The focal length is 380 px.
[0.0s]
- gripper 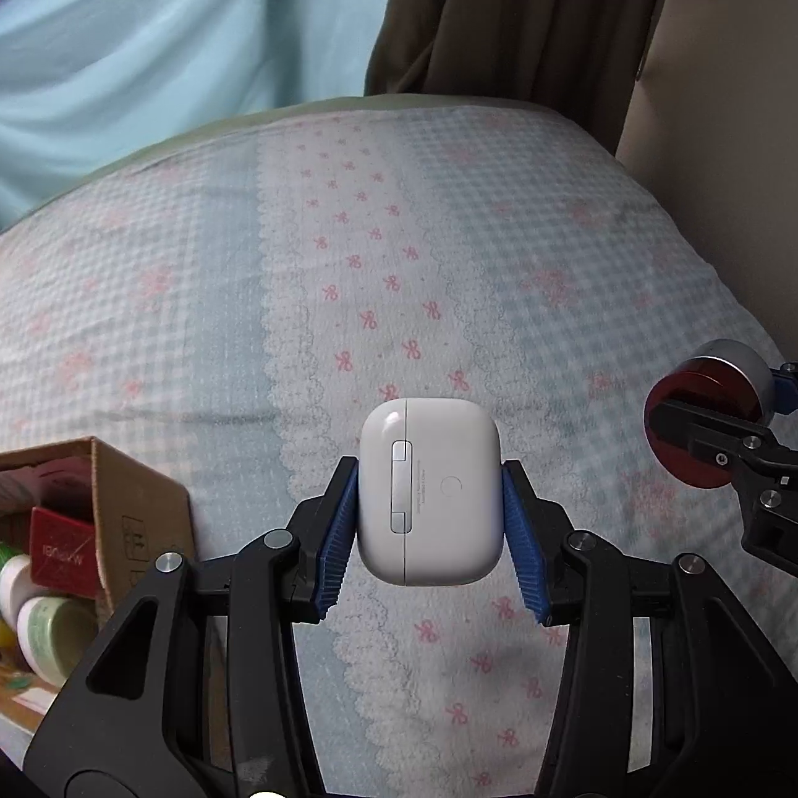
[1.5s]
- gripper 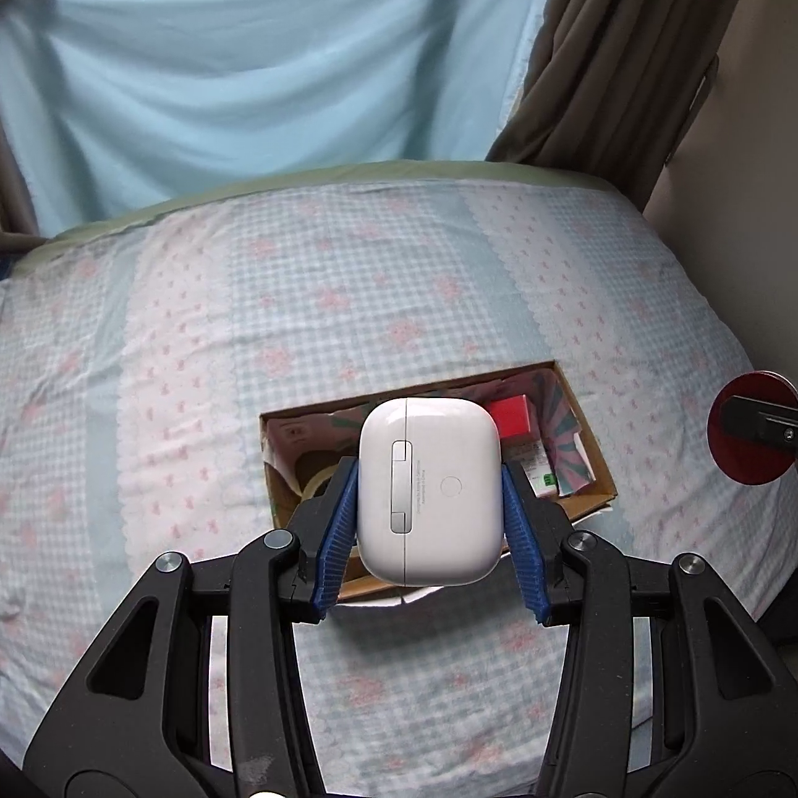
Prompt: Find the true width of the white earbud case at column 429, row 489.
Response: 1.5 inches

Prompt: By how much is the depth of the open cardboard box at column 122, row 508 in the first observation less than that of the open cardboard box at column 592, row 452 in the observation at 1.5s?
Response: 9.5 inches

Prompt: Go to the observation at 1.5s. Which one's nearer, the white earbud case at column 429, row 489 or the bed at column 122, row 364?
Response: The white earbud case

